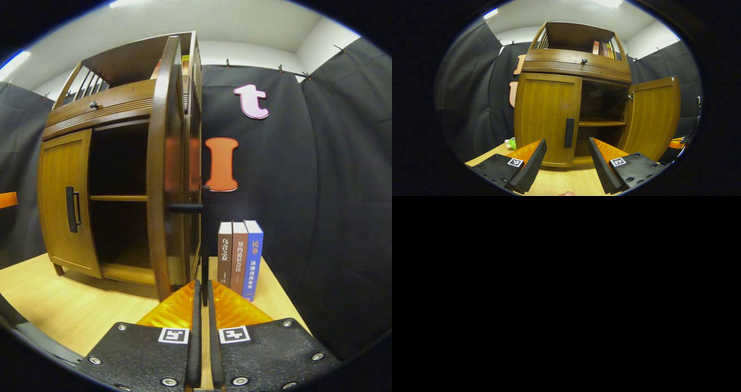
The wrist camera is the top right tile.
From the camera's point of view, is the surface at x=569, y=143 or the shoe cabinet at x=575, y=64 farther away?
the shoe cabinet at x=575, y=64

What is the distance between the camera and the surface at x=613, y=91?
0.575m

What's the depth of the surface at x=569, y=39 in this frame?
0.695m

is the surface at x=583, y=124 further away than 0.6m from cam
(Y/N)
N

